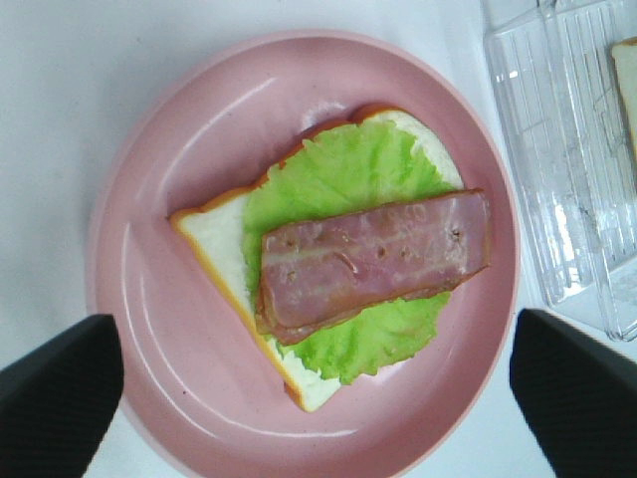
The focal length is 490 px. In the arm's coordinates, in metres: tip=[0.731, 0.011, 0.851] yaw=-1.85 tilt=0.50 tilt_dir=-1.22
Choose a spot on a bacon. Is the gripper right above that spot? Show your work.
Bacon: pixel (330, 268)
Where the gripper would land: (222, 276)
Gap right in the picture ≈ 0.046 m
Gap up in the picture ≈ 0.002 m
Picture right, in the arm's axes = (cos(yaw), sin(yaw)) = (cos(-1.85), sin(-1.85)) = (-0.276, -0.961)
Picture up, in the arm's axes = (-sin(yaw), cos(yaw)) = (0.961, -0.276)
Move = gap right × picture right + gap up × picture up = 0.046 × (-0.276, -0.961) + 0.002 × (0.961, -0.276) = (-0.011, -0.045) m
Goal = tip + move = (0.731, 0.011) + (-0.011, -0.045) = (0.720, -0.034) m
Length of the move = √((-0.011)² + (-0.045)²) = 0.046 m
Lined up (within 0.02 m)? 0.046 ≥ 0.02, so no
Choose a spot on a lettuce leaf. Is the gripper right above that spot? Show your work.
Lettuce leaf: pixel (352, 168)
Where the gripper would land: (222, 276)
Gap right in the picture ≈ 0.058 m
Gap up in the picture ≈ 0.046 m
Picture right, in the arm's axes = (cos(yaw), sin(yaw)) = (cos(-1.85), sin(-1.85)) = (-0.276, -0.961)
Picture up, in the arm's axes = (-sin(yaw), cos(yaw)) = (0.961, -0.276)
Move = gap right × picture right + gap up × picture up = 0.058 × (-0.276, -0.961) + 0.046 × (0.961, -0.276) = (0.028, -0.068) m
Goal = tip + move = (0.731, 0.011) + (0.028, -0.068) = (0.759, -0.057) m
Length of the move = √(0.028² + (-0.068)²) = 0.074 m
Lined up (within 0.02 m)? 0.074 ≥ 0.02, so no
